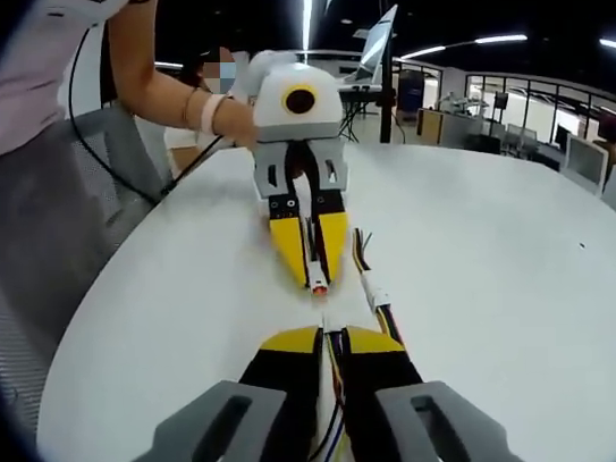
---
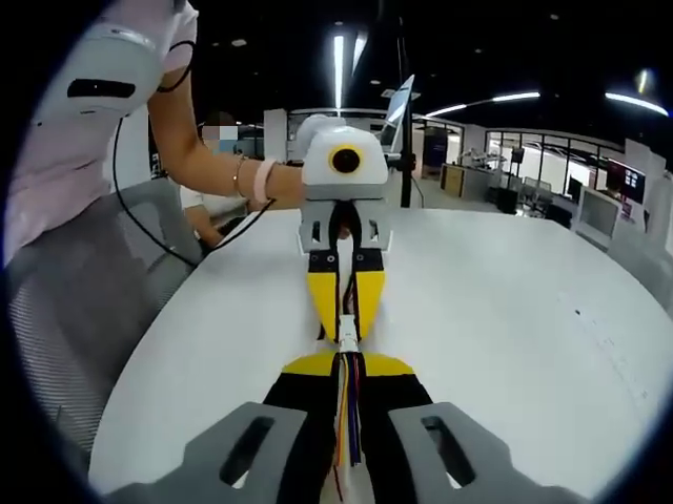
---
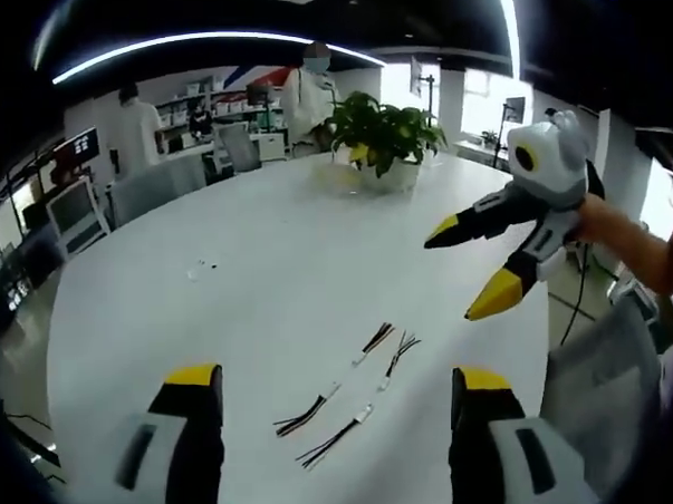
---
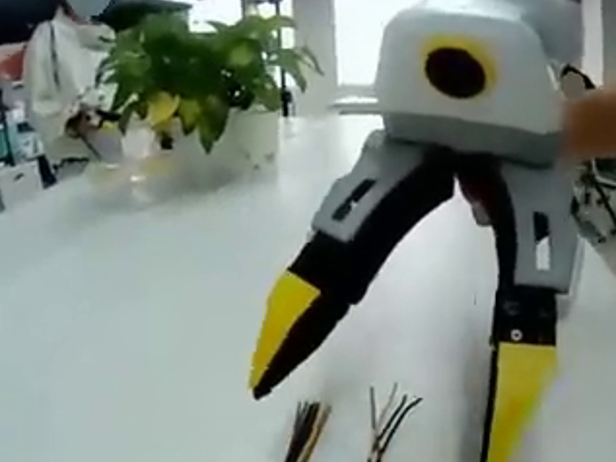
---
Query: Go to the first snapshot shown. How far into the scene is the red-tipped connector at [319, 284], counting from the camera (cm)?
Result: 15 cm.
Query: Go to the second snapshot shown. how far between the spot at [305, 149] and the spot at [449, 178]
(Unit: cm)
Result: 525 cm.
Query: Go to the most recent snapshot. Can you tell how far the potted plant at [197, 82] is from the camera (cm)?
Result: 60 cm.
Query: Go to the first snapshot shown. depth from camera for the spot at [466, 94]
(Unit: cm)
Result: 462 cm.
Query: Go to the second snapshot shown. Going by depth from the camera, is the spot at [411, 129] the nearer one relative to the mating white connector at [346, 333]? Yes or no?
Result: No.
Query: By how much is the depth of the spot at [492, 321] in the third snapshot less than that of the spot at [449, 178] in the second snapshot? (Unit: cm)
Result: 420 cm.
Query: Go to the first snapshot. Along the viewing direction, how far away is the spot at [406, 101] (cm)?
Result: 483 cm.
